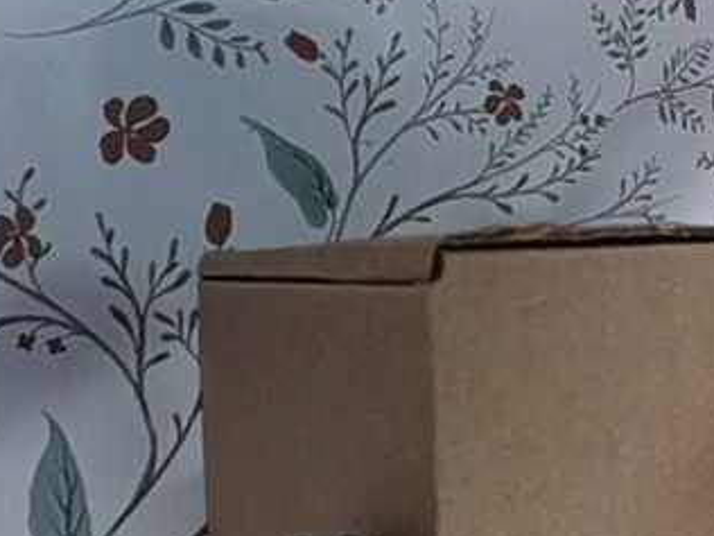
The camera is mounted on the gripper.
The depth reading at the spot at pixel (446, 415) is 8.2 centimetres.
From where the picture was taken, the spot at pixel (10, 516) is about 15.3 centimetres away.
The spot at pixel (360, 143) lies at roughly 19.2 centimetres from the camera.
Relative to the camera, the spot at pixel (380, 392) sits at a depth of 9.2 centimetres.
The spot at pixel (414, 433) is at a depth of 8.5 centimetres.
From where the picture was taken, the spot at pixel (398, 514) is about 8.9 centimetres away.
